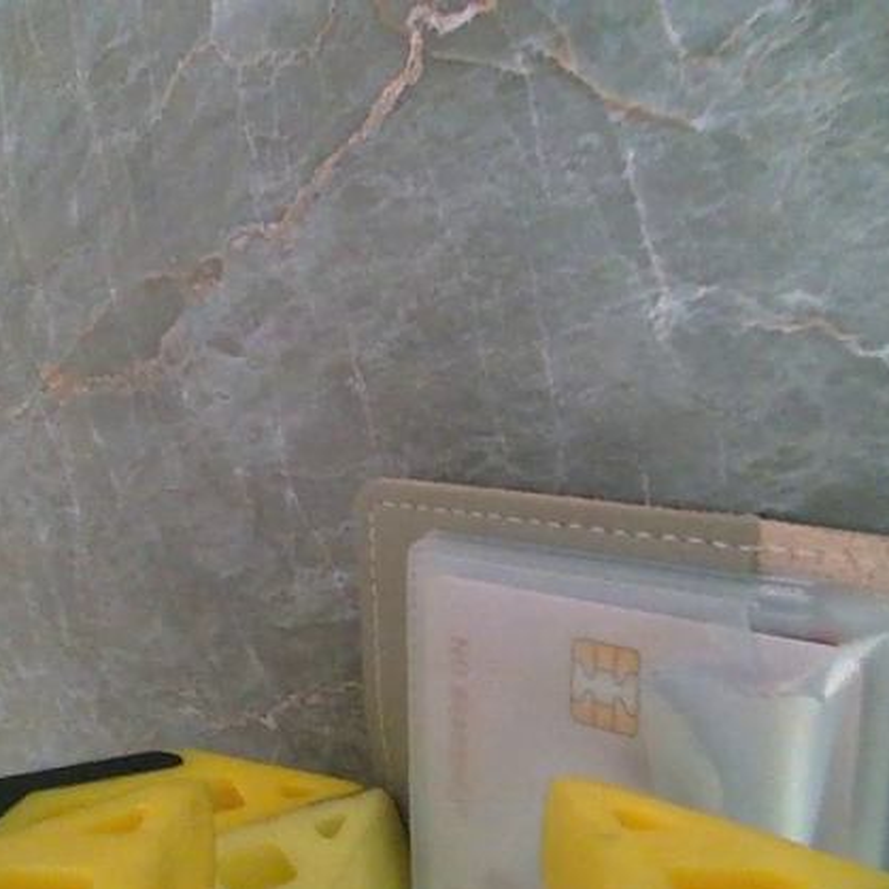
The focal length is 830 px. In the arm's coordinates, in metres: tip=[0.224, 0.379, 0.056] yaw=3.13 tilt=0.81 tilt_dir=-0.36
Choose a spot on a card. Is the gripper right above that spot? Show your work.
Card: pixel (537, 724)
Spot straight below the gripper: (514, 735)
Gap right in the picture: about 0.003 m
Gap up in the picture: about 0.002 m
Picture right, in the arm's axes = (cos(yaw), sin(yaw)) = (cos(3.13), sin(3.13)) = (-1.000, 0.012)
Picture up, in the arm's axes = (-sin(yaw), cos(yaw)) = (-0.012, -1.000)
Move = gap right * picture right + gap up * picture up = 0.003 * (-1.000, 0.012) + 0.002 * (-0.012, -1.000) = (-0.003, -0.002) m
Goal = tip + move = (0.224, 0.379) + (-0.003, -0.002) = (0.221, 0.377) m
Length of the move = sqrt((-0.003)^2 + (-0.002)^2) = 0.004 m
Lined up (within 0.02 m)? 0.004 < 0.02, so yes
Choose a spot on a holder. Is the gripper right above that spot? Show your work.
Holder: pixel (579, 528)
Spot straight below the gripper: (514, 735)
Gap right in the picture: about 0.003 m
Gap up in the picture: about 0.027 m
Picture right, in the arm's axes = (cos(yaw), sin(yaw)) = (cos(3.13), sin(3.13)) = (-1.000, 0.012)
Picture up, in the arm's axes = (-sin(yaw), cos(yaw)) = (-0.012, -1.000)
Move = gap right * picture right + gap up * picture up = 0.003 * (-1.000, 0.012) + 0.027 * (-0.012, -1.000) = (-0.003, -0.027) m
Goal = tip + move = (0.224, 0.379) + (-0.003, -0.027) = (0.221, 0.352) m
Length of the move = sqrt((-0.003)^2 + (-0.027)^2) = 0.027 m
Lined up (within 0.02 m)? 0.027 >= 0.02, so no
